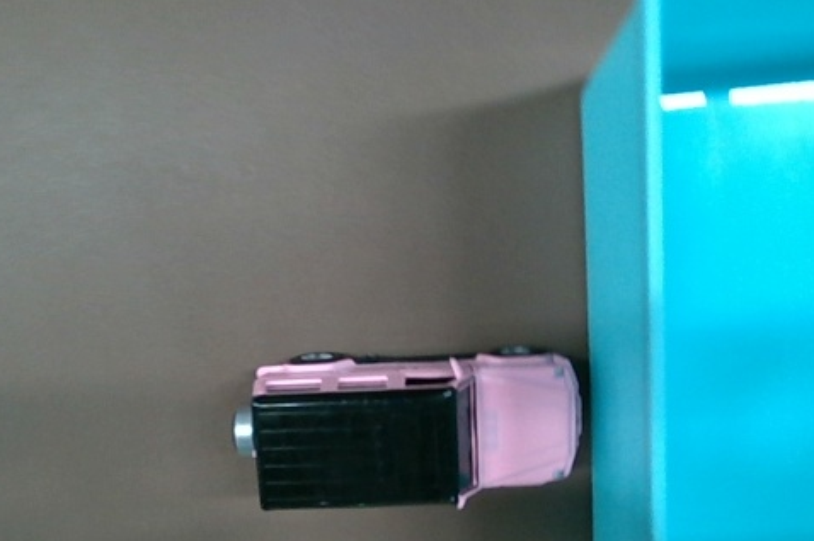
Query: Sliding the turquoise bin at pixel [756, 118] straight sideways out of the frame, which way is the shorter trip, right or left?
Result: Right
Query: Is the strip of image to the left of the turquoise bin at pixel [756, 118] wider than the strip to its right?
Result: Yes
